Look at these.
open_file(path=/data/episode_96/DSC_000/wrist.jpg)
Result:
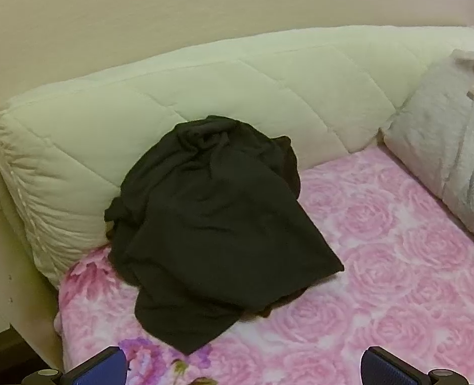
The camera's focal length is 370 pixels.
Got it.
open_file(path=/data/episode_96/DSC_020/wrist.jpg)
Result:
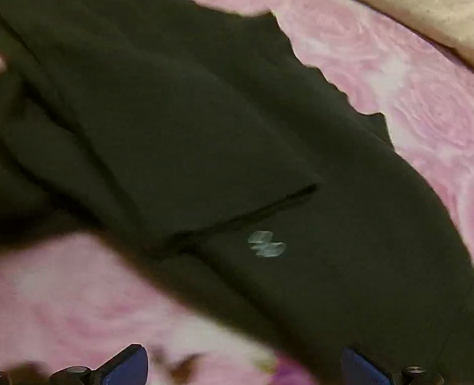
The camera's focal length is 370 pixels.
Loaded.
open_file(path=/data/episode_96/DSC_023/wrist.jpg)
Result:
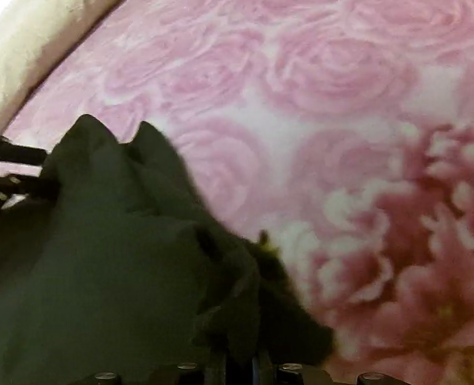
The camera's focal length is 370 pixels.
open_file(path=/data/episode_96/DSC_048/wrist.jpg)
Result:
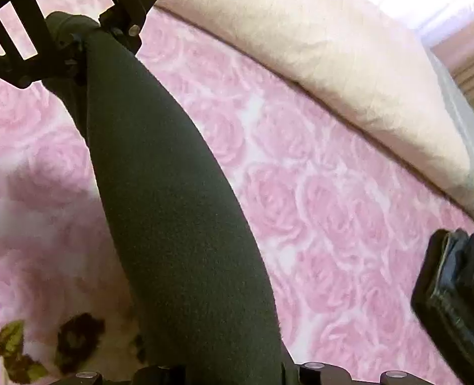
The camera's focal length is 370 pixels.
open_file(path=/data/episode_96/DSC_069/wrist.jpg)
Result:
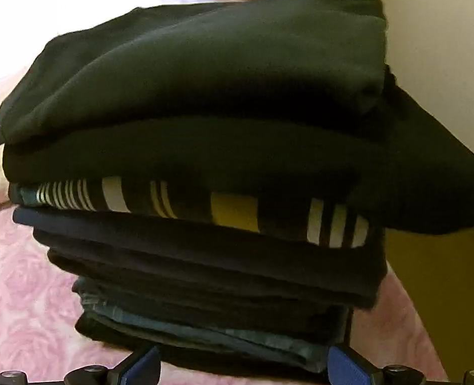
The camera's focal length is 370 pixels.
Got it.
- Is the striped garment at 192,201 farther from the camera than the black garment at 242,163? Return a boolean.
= true
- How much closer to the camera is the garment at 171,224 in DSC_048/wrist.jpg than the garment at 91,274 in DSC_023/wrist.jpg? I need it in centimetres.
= 11.5
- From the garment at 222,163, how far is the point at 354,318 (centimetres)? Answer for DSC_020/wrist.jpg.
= 12.8
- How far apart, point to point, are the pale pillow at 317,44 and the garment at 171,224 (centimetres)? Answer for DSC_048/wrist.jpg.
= 67.8
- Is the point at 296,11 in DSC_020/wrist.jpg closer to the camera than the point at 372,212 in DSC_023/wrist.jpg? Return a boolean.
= false
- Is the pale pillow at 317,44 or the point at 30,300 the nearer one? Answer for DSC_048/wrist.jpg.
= point at 30,300
